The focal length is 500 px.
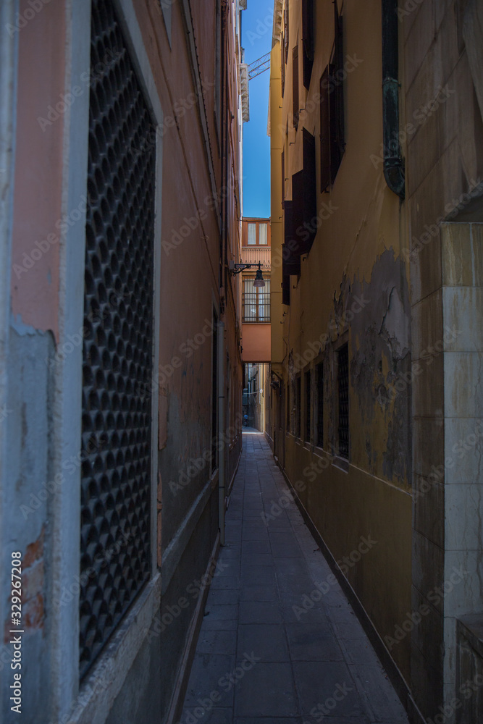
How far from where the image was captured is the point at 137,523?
203 centimetres

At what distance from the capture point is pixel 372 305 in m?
3.99

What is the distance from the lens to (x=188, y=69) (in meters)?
3.52

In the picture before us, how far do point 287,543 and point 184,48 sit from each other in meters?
6.01

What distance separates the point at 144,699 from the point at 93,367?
4.58 ft

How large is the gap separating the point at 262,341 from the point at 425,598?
19.5m

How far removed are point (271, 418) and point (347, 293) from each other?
1915cm

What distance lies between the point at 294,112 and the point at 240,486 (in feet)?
28.2

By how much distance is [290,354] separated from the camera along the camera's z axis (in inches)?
486

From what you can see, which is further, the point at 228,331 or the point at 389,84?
the point at 228,331

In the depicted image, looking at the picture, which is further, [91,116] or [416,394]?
[416,394]

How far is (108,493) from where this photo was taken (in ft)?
5.36

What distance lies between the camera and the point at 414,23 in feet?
9.97

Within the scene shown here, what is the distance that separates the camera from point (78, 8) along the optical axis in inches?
49.4

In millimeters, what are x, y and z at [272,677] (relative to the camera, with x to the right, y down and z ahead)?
(215, 2181, 3455)

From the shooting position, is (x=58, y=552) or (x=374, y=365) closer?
(x=58, y=552)

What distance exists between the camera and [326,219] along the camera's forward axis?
635 centimetres

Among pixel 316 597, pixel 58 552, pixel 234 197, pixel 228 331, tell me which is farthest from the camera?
pixel 234 197

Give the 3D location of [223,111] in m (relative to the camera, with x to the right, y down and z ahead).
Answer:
(-0.27, -3.76, 7.48)

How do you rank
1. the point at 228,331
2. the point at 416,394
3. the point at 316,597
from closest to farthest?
the point at 416,394, the point at 316,597, the point at 228,331

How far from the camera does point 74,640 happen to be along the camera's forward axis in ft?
4.09

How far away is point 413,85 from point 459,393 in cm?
191

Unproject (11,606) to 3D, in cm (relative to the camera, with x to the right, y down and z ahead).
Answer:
(-46, 49, 100)
